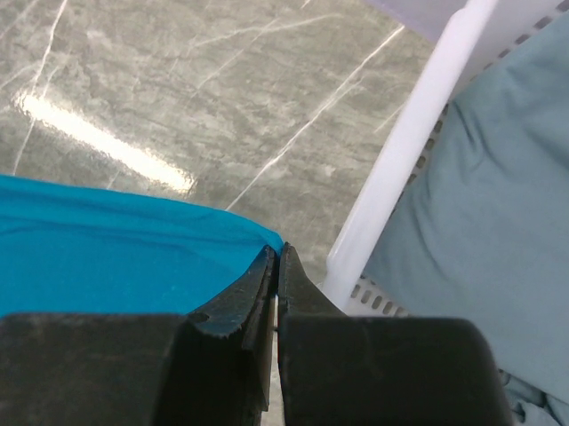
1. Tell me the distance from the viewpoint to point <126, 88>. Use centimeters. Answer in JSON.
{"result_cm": 25.1}
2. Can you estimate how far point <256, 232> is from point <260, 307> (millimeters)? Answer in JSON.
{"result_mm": 162}
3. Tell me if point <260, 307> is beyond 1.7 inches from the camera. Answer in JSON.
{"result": true}
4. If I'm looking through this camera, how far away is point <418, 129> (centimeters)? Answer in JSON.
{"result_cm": 16.4}
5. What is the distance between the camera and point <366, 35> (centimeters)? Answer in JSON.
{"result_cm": 27.2}
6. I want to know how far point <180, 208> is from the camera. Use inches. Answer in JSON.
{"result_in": 9.5}
